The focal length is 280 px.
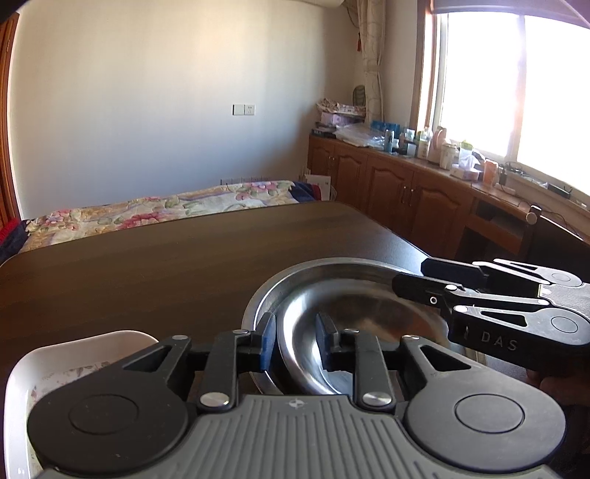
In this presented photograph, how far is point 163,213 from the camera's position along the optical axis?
1099mm

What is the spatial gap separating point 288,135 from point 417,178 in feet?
4.02

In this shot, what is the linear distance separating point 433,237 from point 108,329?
1.43 m

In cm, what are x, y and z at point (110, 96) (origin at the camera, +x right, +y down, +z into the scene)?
(-131.3, -111.9, 133.9)

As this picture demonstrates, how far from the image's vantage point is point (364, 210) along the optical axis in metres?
1.79

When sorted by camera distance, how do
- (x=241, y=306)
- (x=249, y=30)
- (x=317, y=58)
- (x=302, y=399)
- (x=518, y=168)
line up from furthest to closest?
1. (x=317, y=58)
2. (x=249, y=30)
3. (x=518, y=168)
4. (x=241, y=306)
5. (x=302, y=399)

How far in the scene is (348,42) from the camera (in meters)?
1.88

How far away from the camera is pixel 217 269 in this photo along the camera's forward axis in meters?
0.32

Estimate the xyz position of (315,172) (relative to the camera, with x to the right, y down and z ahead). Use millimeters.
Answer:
(150, -706, 2259)

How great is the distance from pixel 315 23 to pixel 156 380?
257.4 centimetres

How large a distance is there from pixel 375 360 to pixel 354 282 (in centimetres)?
13.3

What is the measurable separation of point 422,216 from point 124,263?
139.8 cm

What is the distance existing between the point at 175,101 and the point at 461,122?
6.598 feet

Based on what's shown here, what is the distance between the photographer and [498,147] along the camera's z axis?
125.4 cm

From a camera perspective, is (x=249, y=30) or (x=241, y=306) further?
(x=249, y=30)

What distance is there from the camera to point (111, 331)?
0.689 ft

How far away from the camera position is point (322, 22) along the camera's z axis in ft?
5.57

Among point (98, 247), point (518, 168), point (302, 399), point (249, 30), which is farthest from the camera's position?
point (249, 30)

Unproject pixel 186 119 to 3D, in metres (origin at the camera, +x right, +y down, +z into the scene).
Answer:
(-0.815, -0.993, 1.710)

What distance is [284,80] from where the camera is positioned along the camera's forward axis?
73.86 inches

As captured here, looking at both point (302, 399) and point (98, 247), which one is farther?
point (98, 247)

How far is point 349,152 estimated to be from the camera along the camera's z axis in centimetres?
180.3

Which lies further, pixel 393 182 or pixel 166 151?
pixel 166 151
